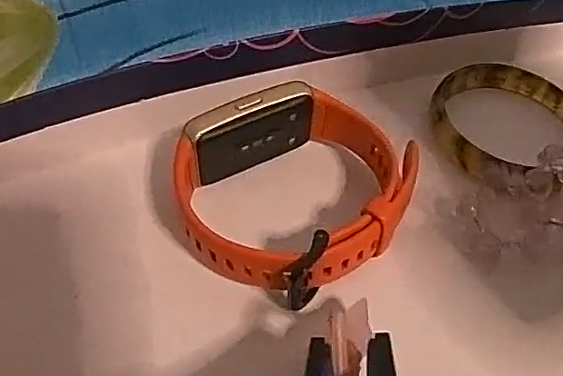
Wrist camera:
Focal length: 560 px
the on-screen vertical direction for getting the shallow white-lined box tray at pixel (71, 352) to the orange watch at pixel (273, 123) is up
Left/right direction to push the orange watch at pixel (273, 123) to the shallow white-lined box tray at pixel (71, 352): left.
